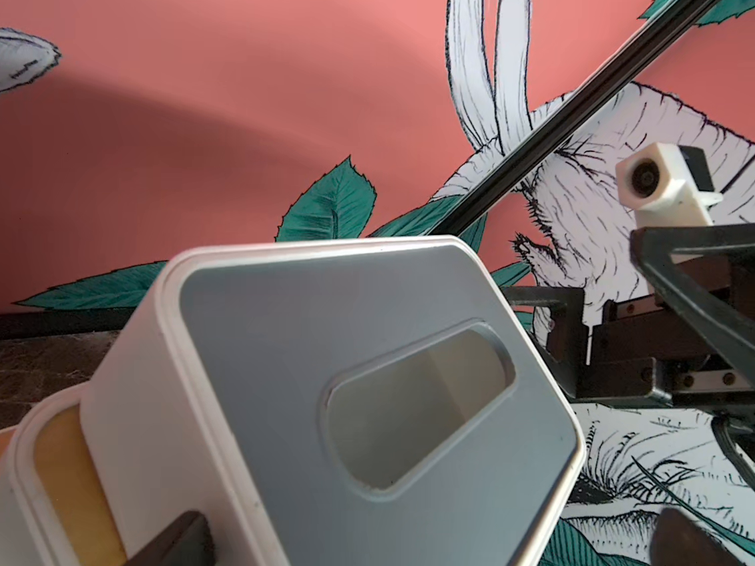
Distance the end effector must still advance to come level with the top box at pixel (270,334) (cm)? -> Approx. 3.6 cm
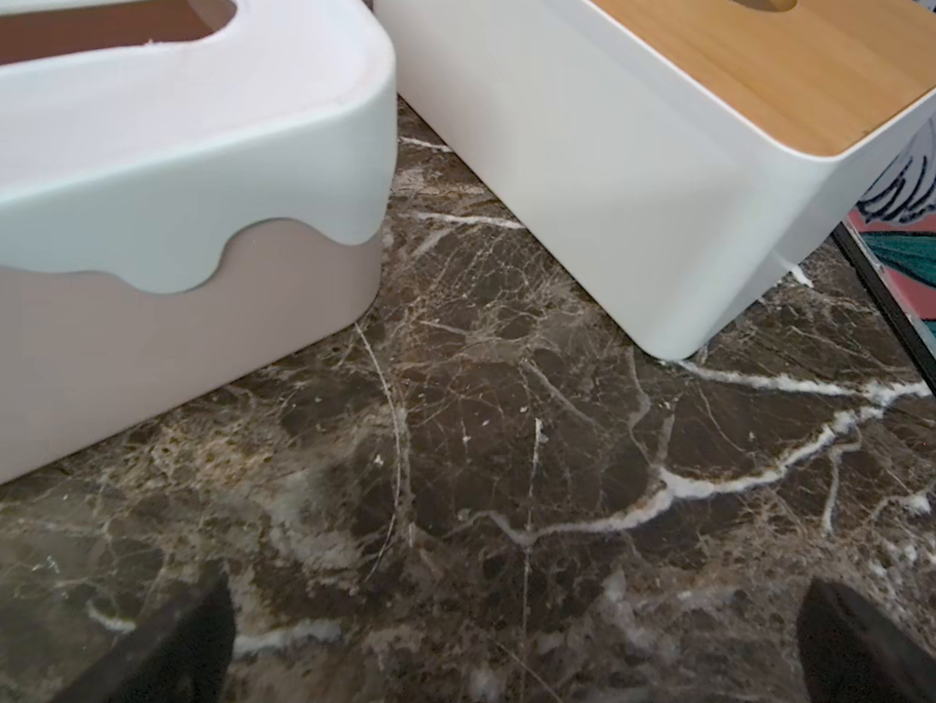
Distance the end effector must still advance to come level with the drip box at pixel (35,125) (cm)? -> Approx. 5.3 cm
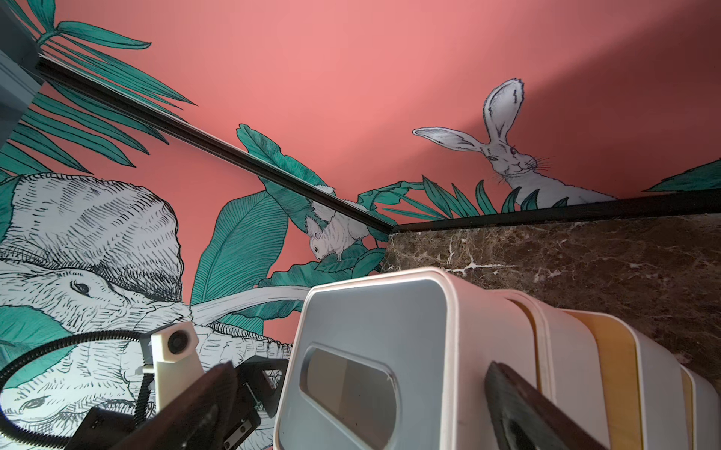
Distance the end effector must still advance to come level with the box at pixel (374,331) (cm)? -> Approx. 3.7 cm
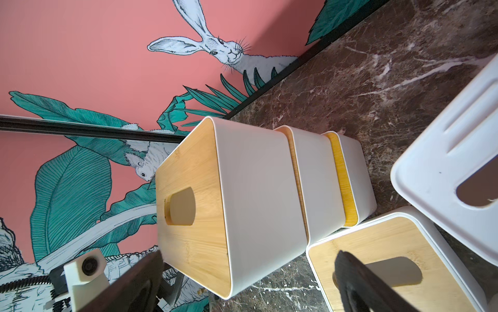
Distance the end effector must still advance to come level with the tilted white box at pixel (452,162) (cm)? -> Approx. 9.3 cm
